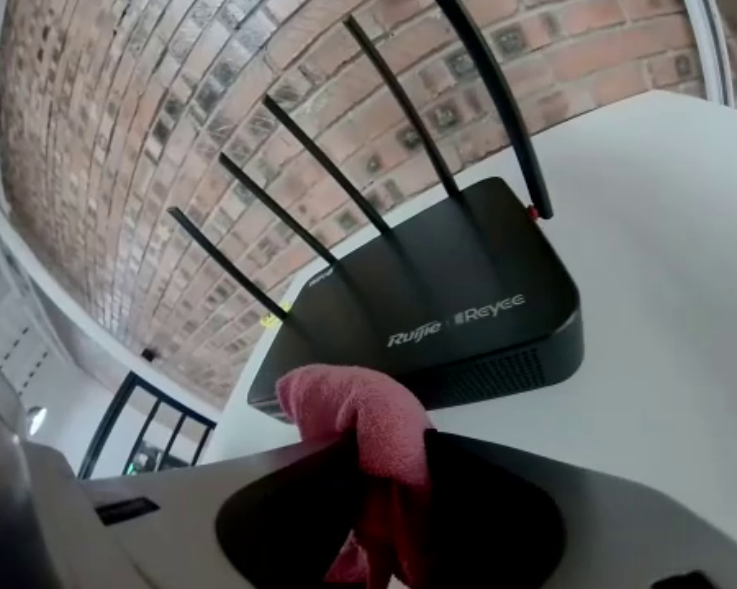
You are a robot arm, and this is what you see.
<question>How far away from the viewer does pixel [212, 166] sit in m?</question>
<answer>approx. 0.468 m</answer>
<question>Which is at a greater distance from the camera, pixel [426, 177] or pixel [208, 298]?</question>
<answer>pixel [208, 298]</answer>
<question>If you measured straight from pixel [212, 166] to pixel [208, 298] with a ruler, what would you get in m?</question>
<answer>approx. 0.469 m</answer>
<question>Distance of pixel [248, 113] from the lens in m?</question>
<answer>approx. 0.388 m</answer>
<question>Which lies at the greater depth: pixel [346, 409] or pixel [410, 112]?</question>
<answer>pixel [410, 112]</answer>
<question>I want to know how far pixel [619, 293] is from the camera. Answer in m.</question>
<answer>approx. 0.103 m</answer>
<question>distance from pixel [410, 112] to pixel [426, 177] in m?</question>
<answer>approx. 0.237 m</answer>
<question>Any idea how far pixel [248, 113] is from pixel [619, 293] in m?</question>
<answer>approx. 0.574 m</answer>
